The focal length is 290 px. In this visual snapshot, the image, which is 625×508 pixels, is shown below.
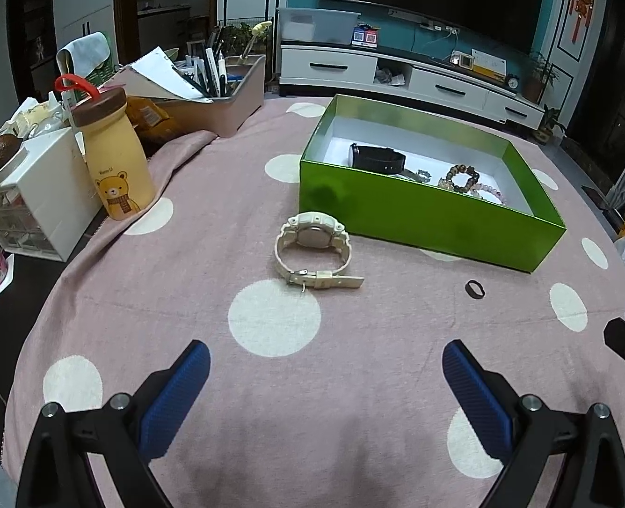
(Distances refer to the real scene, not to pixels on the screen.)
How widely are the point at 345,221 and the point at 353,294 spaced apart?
0.073 meters

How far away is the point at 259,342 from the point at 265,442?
75mm

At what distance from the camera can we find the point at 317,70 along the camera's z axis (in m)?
1.566

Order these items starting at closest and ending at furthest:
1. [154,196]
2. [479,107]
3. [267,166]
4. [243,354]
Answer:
1. [243,354]
2. [154,196]
3. [267,166]
4. [479,107]

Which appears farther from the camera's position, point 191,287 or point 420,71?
point 420,71

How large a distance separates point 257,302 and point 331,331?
0.207 ft

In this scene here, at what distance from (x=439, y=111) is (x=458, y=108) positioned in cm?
14.4

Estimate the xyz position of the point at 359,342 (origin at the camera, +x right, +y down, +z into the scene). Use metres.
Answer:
(0.035, 0.067, 0.210)

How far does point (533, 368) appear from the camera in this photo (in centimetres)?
18.9

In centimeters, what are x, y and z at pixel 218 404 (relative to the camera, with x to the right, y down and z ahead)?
(-6.6, 10.3, 17.1)

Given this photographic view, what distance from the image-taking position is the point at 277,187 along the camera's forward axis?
327mm

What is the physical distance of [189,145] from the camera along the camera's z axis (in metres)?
0.353

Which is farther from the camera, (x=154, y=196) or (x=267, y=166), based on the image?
(x=267, y=166)

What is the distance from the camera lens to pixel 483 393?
7.1cm

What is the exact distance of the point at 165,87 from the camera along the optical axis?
28.6 centimetres

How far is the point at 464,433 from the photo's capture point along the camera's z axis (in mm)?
159

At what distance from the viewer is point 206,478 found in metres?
0.134

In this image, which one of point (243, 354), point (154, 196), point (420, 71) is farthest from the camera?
point (420, 71)

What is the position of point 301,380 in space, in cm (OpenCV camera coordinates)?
(-0.9, 8.9, 18.8)

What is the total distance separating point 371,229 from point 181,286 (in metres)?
0.183

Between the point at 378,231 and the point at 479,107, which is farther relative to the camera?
the point at 479,107

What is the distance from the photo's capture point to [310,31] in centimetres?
138.6

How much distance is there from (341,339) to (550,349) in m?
0.216
